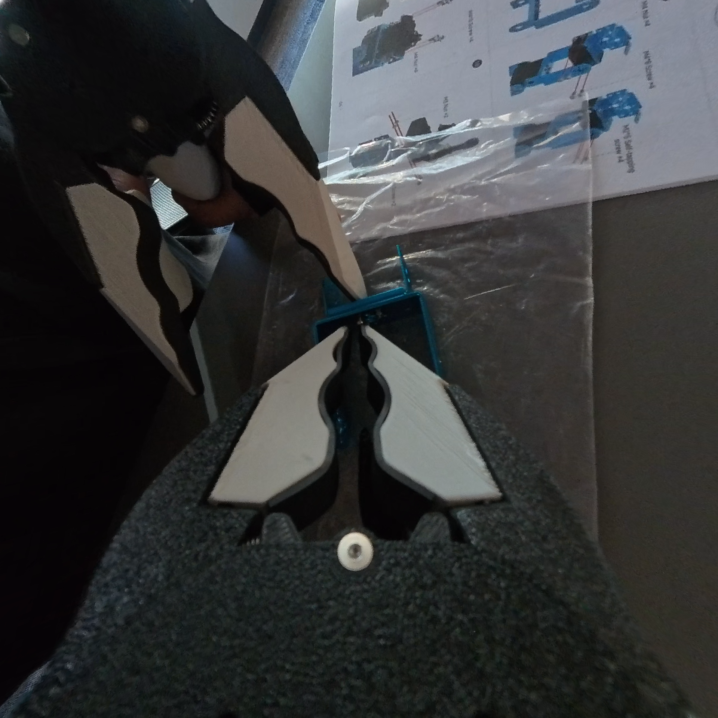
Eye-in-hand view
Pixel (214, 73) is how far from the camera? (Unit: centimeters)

Estimated at 11.9 centimeters.

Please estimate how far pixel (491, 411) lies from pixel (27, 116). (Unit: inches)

About 8.8 inches, straight-line.

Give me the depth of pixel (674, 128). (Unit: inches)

5.3 inches or so.

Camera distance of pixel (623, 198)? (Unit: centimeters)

Maybe 13.8 centimeters.

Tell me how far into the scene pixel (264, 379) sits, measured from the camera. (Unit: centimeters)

Its depth is about 18.8 centimeters.

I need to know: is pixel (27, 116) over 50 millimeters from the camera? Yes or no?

Yes

